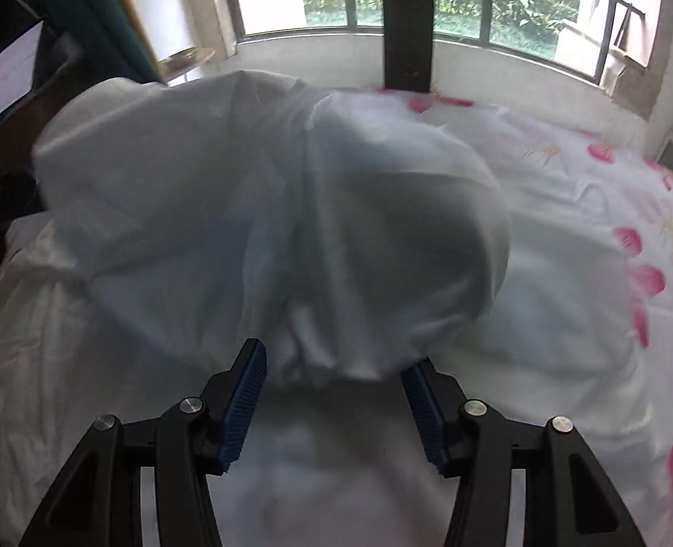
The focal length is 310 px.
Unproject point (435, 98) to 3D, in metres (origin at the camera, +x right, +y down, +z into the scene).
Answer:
(0.095, -0.167, 0.251)

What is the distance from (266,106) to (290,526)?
15.6cm

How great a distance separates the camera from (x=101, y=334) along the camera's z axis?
13.6 cm

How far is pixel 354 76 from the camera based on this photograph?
1.499 metres

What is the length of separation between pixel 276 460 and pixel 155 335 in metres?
0.074

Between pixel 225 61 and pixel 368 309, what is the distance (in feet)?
7.165

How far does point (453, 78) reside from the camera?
51.92 inches

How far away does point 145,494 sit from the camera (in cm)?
8.8

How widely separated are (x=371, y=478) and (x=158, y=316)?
0.108m

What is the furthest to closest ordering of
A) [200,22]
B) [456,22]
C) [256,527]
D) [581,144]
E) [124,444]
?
[200,22] → [456,22] → [581,144] → [256,527] → [124,444]

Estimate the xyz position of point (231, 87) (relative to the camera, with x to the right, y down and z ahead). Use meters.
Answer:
(-0.040, -0.071, 0.098)

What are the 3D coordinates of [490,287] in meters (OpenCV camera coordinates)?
(0.049, 0.005, 0.090)

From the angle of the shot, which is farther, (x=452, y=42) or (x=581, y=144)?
(x=452, y=42)

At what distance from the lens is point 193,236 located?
11.4cm

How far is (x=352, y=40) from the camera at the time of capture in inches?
52.14

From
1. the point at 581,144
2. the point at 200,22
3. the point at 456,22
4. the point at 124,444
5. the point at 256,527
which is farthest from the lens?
the point at 200,22

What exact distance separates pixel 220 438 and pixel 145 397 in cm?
7.6

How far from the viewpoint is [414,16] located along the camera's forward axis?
0.252 meters

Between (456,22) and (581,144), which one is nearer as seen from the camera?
(581,144)

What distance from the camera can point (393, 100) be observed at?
0.253 meters

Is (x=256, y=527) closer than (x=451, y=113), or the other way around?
(x=256, y=527)

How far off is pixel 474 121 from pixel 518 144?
0.045 m

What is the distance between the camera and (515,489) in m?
0.080
